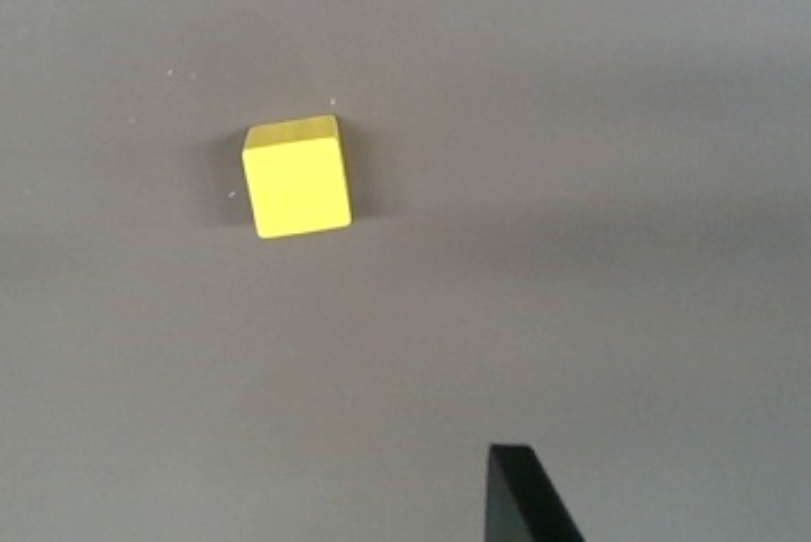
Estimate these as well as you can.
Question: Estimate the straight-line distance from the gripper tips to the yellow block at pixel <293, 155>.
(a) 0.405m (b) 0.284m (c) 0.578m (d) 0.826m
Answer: (b)

